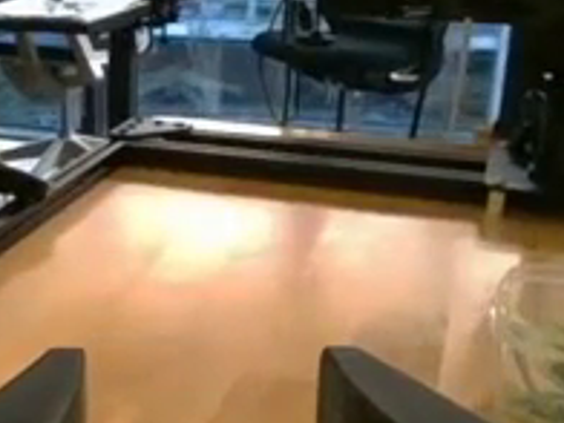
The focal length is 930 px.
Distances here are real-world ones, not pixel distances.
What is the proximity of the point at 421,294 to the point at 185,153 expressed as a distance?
301 millimetres

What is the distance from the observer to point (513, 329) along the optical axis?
1.453 ft

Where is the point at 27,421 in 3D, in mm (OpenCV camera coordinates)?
(-22, 19, 79)

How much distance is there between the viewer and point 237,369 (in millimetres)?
496

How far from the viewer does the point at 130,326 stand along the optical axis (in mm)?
536

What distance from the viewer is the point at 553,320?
480 millimetres

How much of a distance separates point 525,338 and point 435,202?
35.7cm

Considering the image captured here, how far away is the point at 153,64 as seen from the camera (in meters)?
3.547

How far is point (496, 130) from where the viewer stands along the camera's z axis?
842mm

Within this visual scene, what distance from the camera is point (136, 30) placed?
8.128 ft

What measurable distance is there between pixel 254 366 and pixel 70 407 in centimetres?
41.7

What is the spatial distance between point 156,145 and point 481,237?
0.298 metres

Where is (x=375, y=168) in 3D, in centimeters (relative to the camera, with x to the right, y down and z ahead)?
(7.2, -3.5, 80.3)

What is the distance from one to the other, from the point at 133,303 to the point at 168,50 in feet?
10.005

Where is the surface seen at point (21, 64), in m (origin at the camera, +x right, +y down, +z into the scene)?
(-0.843, -0.476, 2.929)

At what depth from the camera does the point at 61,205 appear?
0.723 metres

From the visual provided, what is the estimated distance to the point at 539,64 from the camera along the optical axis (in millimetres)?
729

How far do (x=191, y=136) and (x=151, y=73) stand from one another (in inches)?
108.58
